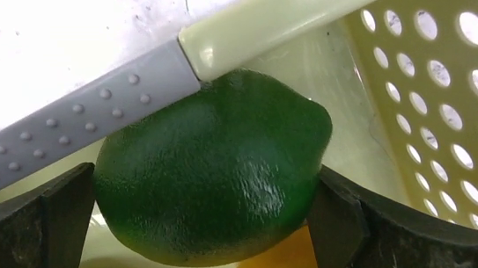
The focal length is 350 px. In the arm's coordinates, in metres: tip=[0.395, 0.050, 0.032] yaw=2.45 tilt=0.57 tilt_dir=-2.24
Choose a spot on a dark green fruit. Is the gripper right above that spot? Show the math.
Dark green fruit: at (212, 160)
Where the gripper would land: (197, 168)
Offset right in the image ≈ 0.006 m
Offset up in the image ≈ 0.023 m
Image right, in the arm's axes = (cos(yaw), sin(yaw)) = (cos(2.45), sin(2.45)) = (-0.770, 0.638)
Image up, in the arm's axes = (-sin(yaw), cos(yaw)) = (-0.638, -0.770)
Move = offset right × image right + offset up × image up = 0.006 × (-0.770, 0.638) + 0.023 × (-0.638, -0.770) = (-0.019, -0.014) m
Target = tip + move = (0.395, 0.050) + (-0.019, -0.014) = (0.376, 0.036) m
Distance to move = √((-0.019)² + (-0.014)²) = 0.024 m
Lined up (within 0.02 m)? 0.024 ≥ 0.02, so no
